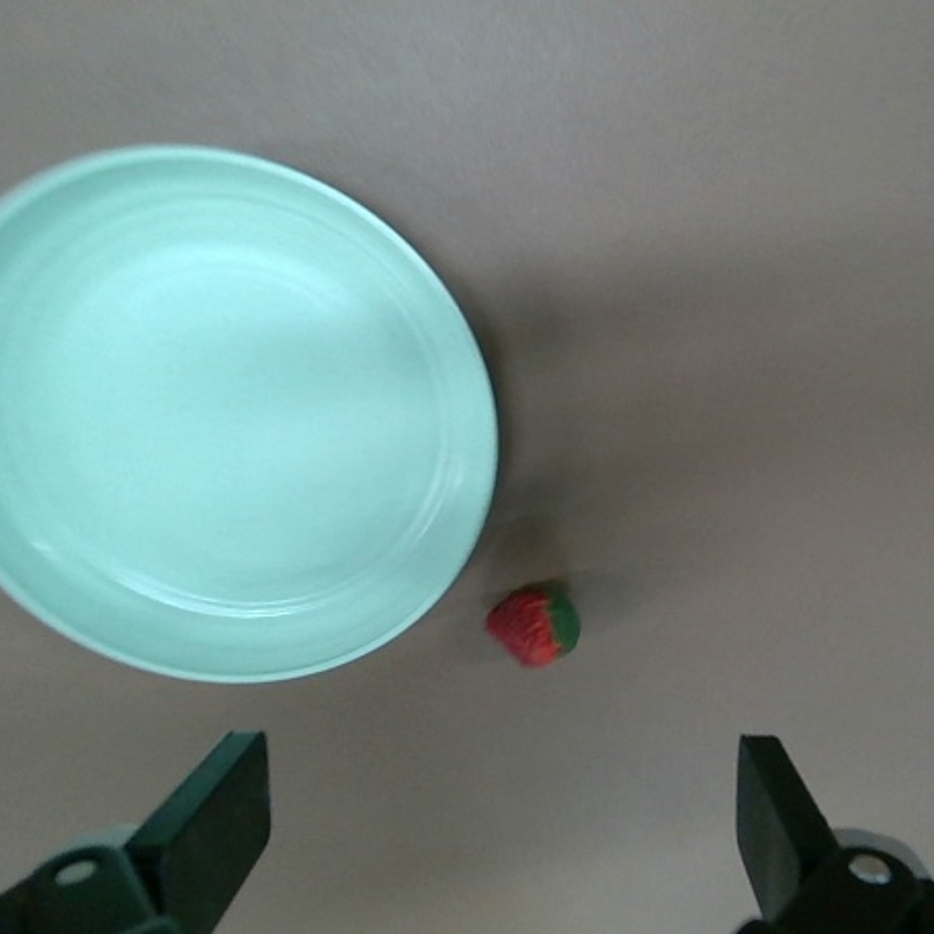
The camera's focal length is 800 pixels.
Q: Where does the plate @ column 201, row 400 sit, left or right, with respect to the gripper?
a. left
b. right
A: a
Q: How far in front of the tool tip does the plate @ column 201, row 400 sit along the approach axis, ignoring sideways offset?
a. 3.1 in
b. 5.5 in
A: b
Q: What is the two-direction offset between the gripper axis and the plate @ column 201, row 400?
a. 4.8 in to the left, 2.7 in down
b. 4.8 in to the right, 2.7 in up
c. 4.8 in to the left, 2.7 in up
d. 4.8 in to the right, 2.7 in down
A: c
